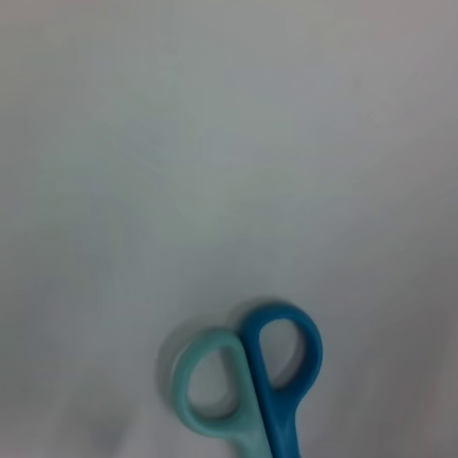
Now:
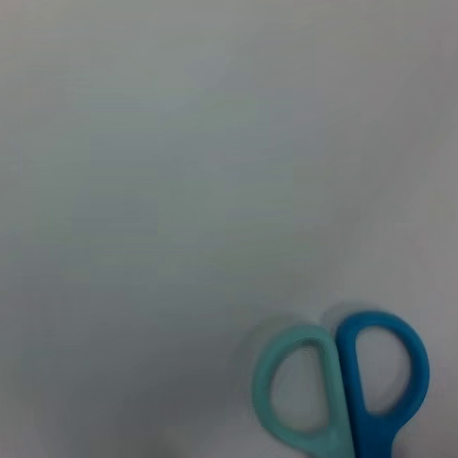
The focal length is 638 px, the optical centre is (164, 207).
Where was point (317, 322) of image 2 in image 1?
[225, 321]
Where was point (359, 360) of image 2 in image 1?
[262, 346]
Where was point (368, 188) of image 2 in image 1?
[264, 192]
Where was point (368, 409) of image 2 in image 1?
[273, 386]
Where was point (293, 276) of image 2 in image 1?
[200, 285]
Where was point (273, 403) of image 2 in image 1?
[190, 398]
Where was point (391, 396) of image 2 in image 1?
[291, 370]
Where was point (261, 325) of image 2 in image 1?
[174, 334]
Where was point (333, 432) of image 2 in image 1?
[245, 416]
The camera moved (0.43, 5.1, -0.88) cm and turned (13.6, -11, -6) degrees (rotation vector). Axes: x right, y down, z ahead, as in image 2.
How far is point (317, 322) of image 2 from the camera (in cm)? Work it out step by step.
In image 1: (225, 321)
Lens distortion: small
With the camera's turn undone = (225, 321) rotated by (-13.6, 11, 6) degrees = (340, 509)
Shift in y = 509 − 322 = 187 px
Pixels from centre = 509 − 207 = 302 px
Depth = (focal length × move down − pixels from centre × move ahead) ÷ shift = (638 × 5.1 − 302 × (-0.88)) ÷ 187 = (3253.8 − (-265.76)) ÷ 187 = 3519.56 ÷ 187 = 18.8 cm
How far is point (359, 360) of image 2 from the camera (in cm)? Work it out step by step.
In image 1: (262, 346)
Lens distortion: small
With the camera's turn undone = (262, 346) rotated by (-13.6, 11, 6) degrees = (382, 547)
Shift in y = 547 − 360 = 187 px
Pixels from centre = 547 − 207 = 340 px
Depth = (focal length × move down − pixels from centre × move ahead) ÷ shift = (638 × 5.1 − 340 × (-0.88)) ÷ 187 = (3253.8 − (-299.2)) ÷ 187 = 3553 ÷ 187 = 19.0 cm
